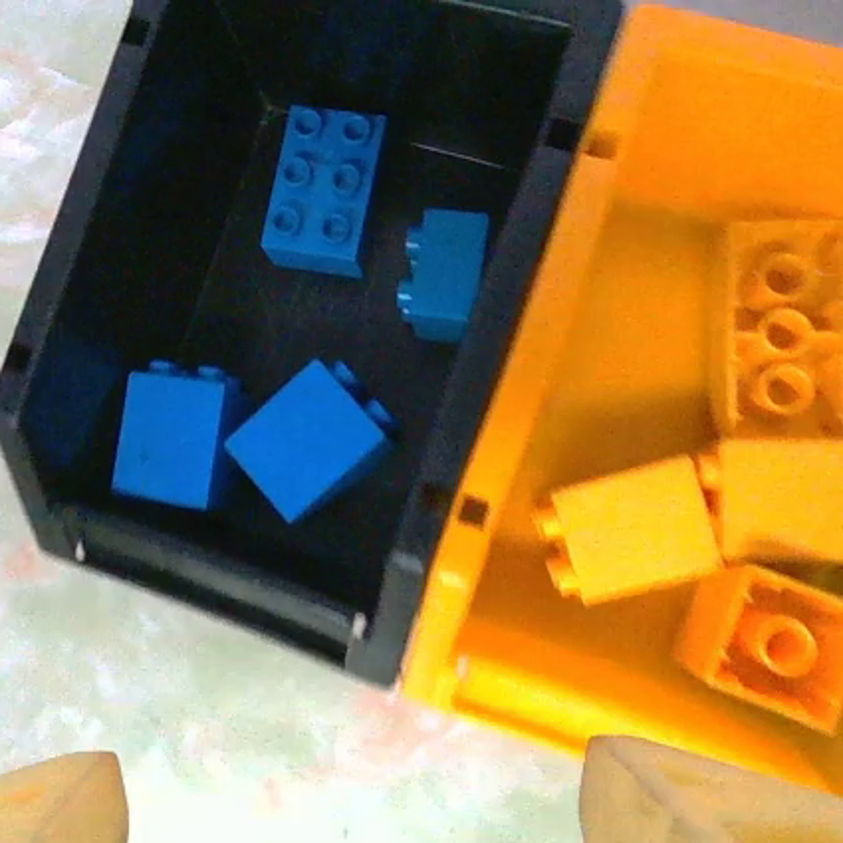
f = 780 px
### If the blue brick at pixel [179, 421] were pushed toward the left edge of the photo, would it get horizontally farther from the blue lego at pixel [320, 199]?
yes

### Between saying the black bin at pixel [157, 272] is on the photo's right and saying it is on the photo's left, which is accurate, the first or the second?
the second

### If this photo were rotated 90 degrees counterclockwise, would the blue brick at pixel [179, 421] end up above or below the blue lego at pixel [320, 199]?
below

